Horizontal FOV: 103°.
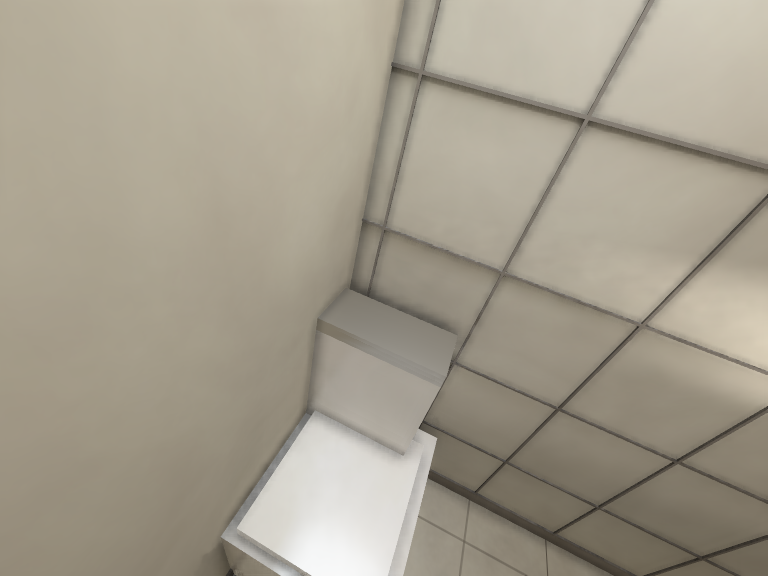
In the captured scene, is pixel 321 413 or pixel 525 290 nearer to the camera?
pixel 525 290

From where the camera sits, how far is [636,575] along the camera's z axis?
3.492 feet

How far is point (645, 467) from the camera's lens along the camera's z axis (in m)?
0.824

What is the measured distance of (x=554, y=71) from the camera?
1.635 feet

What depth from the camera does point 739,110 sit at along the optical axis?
44.7cm

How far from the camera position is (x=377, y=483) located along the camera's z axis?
823 mm

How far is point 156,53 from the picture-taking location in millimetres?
215

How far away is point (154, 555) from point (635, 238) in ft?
3.202

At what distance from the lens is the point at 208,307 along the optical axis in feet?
1.201

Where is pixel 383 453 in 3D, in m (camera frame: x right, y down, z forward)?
(-0.001, 0.485, 0.890)

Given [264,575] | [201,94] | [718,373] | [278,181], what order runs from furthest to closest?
[264,575] > [718,373] > [278,181] > [201,94]

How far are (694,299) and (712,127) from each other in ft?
1.016

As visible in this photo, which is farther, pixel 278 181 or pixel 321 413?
pixel 321 413

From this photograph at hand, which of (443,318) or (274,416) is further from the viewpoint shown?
(443,318)

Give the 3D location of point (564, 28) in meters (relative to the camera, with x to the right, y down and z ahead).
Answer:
(0.279, -0.401, 0.470)

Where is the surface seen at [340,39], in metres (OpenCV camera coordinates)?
(-0.058, -0.328, 0.402)

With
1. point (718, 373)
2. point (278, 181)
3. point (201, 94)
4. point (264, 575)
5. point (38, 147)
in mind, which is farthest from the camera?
point (264, 575)

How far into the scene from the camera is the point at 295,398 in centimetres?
81.9

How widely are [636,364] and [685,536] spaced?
0.671 metres

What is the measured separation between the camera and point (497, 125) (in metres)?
0.563

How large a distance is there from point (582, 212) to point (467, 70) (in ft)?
1.108

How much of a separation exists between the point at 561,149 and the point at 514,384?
599 mm

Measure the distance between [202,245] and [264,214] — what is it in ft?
0.321
